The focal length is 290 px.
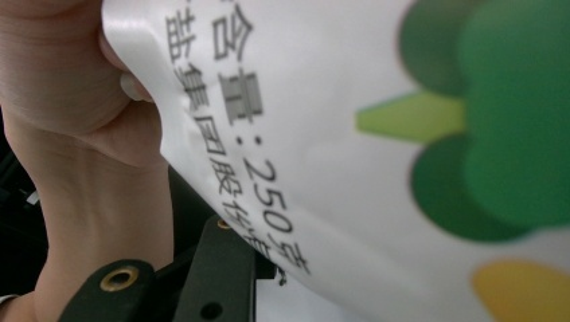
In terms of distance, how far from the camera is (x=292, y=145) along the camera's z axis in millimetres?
53

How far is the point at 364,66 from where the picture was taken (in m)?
0.04

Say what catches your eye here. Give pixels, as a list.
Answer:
- pouch (377,134)

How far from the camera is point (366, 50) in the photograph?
44 millimetres

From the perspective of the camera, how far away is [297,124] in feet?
0.17
